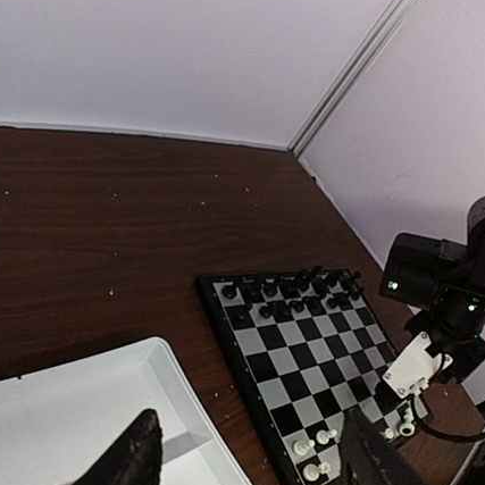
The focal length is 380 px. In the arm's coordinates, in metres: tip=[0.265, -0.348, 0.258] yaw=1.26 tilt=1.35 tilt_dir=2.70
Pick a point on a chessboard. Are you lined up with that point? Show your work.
Chessboard: at (304, 345)
Where the gripper would land, going straight down: below the image
Gap right in the image ≈ 0.197 m
Gap up in the image ≈ 0.221 m
Image right, in the arm's axes = (cos(yaw), sin(yaw)) = (cos(1.26), sin(1.26)) = (0.306, 0.952)
Image up, in the arm's axes = (-sin(yaw), cos(yaw)) = (-0.952, 0.306)
Move = gap right * image right + gap up * image up = 0.197 * (0.306, 0.952) + 0.221 * (-0.952, 0.306) = (-0.150, 0.255) m
Goal = tip + move = (0.265, -0.348) + (-0.150, 0.255) = (0.115, -0.093) m
Length of the move = sqrt((-0.150)^2 + 0.255^2) = 0.296 m
Lined up (within 0.02 m)? 0.296 >= 0.02, so no
